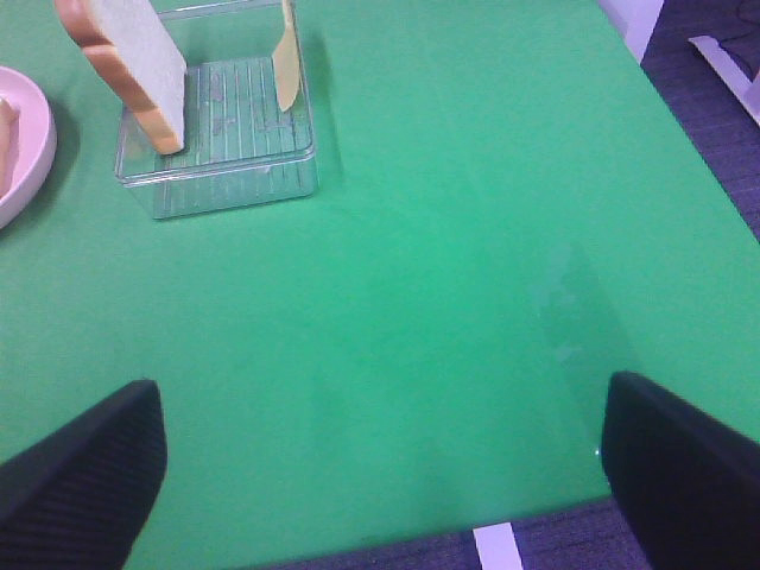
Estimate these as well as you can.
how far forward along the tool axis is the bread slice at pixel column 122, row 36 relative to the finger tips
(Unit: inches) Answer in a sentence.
The approach-axis offset between the TCP and the bread slice at pixel column 122, row 36 is 12.8 inches.

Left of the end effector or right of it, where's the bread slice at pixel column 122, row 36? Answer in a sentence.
Relative to the end effector, the bread slice at pixel column 122, row 36 falls on the left.

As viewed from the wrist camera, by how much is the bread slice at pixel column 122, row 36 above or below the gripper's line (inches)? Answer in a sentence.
In the gripper frame, the vertical correction needed to align with the bread slice at pixel column 122, row 36 is 2.8 inches up.

